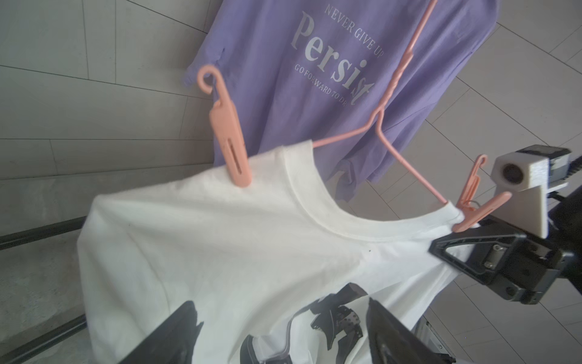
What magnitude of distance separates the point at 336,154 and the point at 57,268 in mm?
501

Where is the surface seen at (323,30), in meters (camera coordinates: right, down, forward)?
(0.068, -0.248, 0.335)

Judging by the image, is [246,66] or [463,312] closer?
[246,66]

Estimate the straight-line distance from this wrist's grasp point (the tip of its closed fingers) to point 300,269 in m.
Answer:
0.13

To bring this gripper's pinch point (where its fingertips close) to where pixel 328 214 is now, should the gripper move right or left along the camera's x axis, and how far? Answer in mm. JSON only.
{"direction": "right", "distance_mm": 42}

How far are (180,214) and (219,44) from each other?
0.29m

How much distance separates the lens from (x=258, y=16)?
0.35m

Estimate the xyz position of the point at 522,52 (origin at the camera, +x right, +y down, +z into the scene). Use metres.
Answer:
(0.613, -0.334, 0.522)

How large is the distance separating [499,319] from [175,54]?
3.563 feet

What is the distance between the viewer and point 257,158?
0.507 feet

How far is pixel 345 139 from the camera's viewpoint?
369 millimetres

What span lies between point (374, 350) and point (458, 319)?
879 mm

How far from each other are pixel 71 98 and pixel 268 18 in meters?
0.38

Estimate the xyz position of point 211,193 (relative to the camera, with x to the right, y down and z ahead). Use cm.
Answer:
(-5.5, 0.2, 15.8)

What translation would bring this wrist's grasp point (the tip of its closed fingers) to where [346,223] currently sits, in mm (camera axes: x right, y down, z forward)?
(63, -20, 104)

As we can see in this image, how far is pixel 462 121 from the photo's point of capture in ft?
2.00

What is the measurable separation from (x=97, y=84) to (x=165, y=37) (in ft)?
0.49

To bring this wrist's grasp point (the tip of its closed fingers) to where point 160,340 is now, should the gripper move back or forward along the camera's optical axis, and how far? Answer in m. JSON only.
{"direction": "back", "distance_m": 0.026}

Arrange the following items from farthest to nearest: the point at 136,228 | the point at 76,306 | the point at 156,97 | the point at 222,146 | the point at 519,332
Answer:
the point at 519,332 → the point at 156,97 → the point at 76,306 → the point at 136,228 → the point at 222,146

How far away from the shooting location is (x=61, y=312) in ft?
0.98

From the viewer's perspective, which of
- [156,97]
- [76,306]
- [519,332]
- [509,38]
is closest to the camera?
[76,306]

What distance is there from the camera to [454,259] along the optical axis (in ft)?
0.77

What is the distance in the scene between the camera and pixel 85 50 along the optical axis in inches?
13.27

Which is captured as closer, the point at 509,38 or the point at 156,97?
the point at 156,97

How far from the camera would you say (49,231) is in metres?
0.33

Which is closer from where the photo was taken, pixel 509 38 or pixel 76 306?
pixel 76 306

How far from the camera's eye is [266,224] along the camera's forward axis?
0.602 ft
